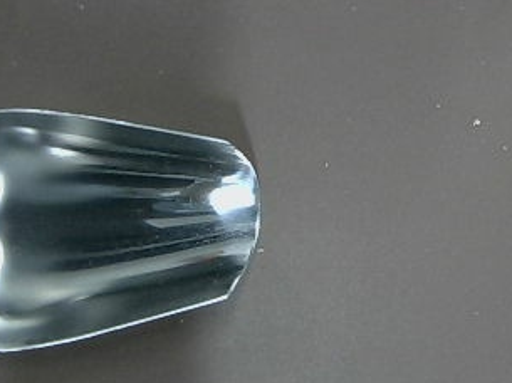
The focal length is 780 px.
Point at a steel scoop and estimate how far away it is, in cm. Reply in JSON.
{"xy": [71, 225], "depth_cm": 32.7}
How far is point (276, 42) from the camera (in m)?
0.350
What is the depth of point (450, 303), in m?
0.358
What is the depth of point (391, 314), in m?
0.357
